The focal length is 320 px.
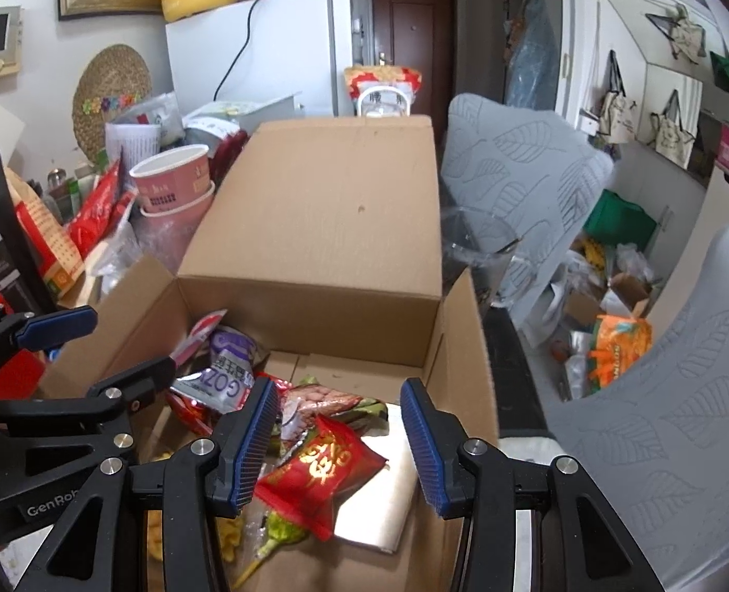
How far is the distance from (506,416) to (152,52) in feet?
3.689

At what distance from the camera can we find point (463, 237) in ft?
0.989

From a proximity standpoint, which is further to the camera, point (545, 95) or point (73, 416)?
point (545, 95)

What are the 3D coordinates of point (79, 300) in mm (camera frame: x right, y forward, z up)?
(-319, 257, -4)

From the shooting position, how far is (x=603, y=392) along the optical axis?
40.0 cm

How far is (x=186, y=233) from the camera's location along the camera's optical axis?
272mm

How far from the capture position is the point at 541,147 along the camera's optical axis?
41.7 centimetres

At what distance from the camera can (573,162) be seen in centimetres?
33.0

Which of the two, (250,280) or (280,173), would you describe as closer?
(250,280)

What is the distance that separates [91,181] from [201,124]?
0.255 metres

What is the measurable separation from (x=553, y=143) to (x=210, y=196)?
18.96 inches

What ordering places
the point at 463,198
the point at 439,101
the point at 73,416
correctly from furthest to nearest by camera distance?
the point at 439,101, the point at 463,198, the point at 73,416

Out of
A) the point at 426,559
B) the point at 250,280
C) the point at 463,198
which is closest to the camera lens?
the point at 426,559

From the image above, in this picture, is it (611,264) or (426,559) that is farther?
(611,264)

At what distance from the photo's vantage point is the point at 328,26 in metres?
0.581

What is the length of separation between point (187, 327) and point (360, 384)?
0.173 meters

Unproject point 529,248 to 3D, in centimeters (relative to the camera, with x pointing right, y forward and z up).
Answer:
(22.6, 39.5, 6.4)

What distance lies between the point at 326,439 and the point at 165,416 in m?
0.170

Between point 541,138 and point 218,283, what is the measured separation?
1.680 ft

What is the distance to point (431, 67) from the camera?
2.805 meters

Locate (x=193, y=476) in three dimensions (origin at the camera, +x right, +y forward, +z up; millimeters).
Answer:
(-40, 60, -43)

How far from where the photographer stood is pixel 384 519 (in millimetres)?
156

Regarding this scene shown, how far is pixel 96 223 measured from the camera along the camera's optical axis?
1.002ft
